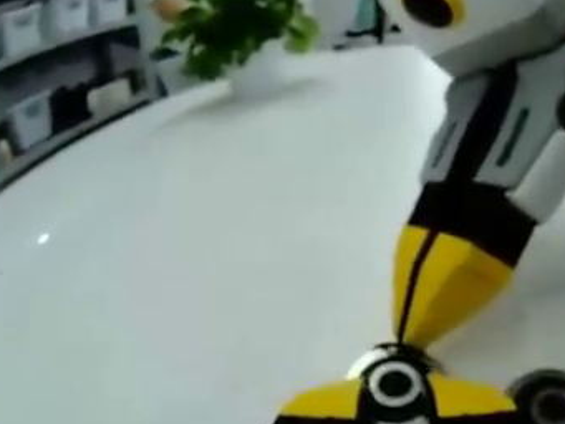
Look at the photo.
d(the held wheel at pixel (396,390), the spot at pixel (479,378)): 4.2 cm
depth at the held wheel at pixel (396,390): 11.6 cm
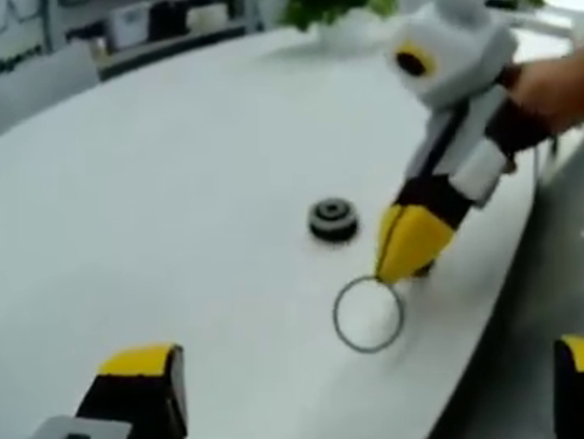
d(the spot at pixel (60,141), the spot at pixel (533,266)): 80.3 cm
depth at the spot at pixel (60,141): 60.2 cm
